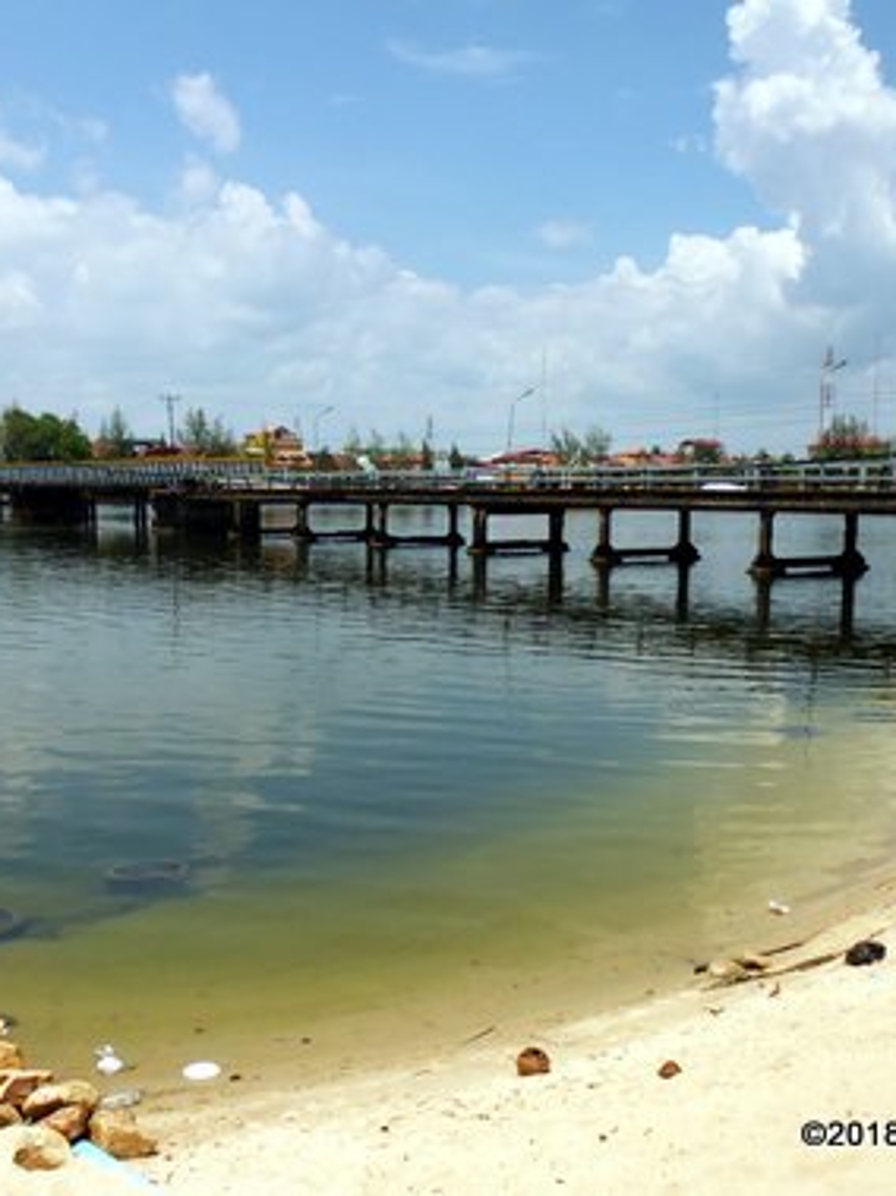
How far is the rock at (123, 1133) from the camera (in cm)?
653.9
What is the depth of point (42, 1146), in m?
6.31
